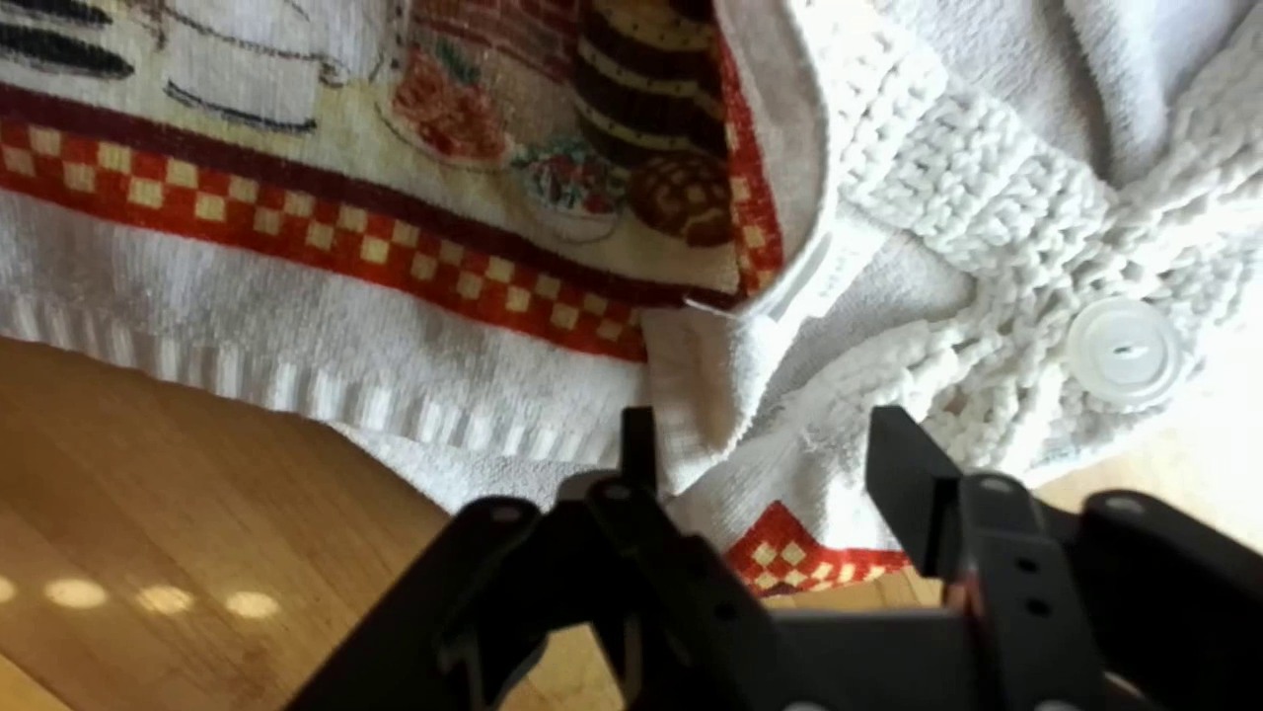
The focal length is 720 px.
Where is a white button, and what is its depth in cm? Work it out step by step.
Position in the image: (1125, 350)
Edges: (1072, 324), (1177, 380)
Apparent size = sqrt((1177 - 1072)**2 + (380 - 324)**2) = 119 px
Real size ~ 3.8 cm
Depth = focal length * real size / apparent size = 720 * 3.8 / 119 = 23.0 cm
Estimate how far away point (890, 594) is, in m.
0.283
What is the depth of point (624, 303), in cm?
20.3
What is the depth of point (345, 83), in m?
0.178
